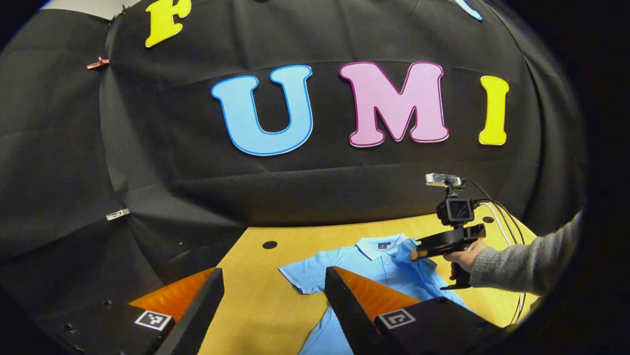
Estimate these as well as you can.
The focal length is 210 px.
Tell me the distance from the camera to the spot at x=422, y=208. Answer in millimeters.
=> Roughly 749 millimetres from the viewpoint.
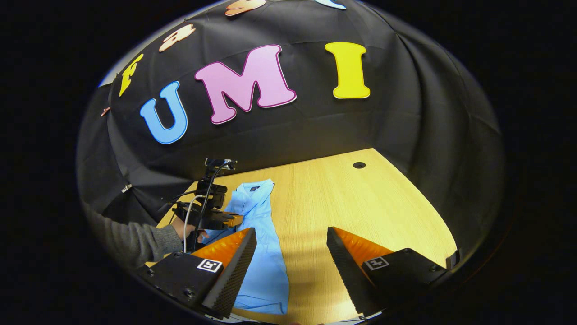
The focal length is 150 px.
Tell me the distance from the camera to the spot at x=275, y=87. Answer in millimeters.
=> Roughly 475 millimetres from the viewpoint.
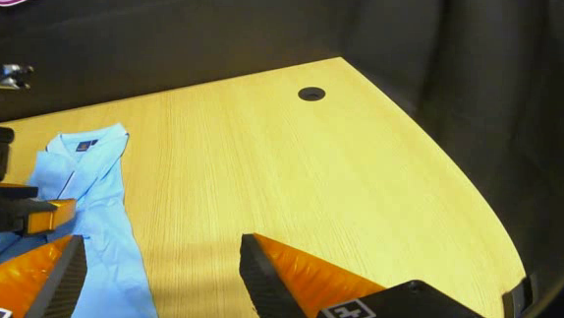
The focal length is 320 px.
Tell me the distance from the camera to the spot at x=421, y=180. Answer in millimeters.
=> Roughly 429 millimetres from the viewpoint.
